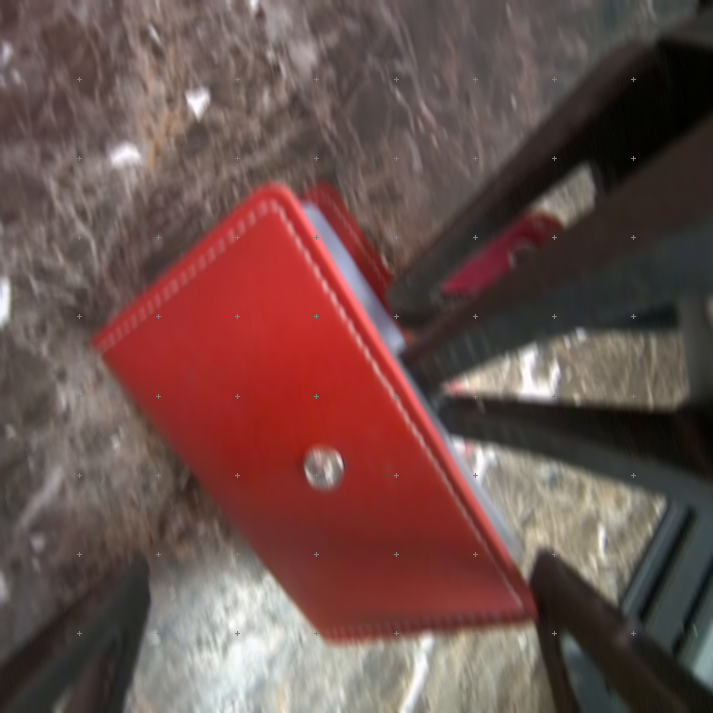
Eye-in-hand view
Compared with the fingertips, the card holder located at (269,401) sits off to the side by 0.5 inches left.
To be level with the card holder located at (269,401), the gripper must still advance 0.6 inches.
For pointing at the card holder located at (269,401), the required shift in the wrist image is up.
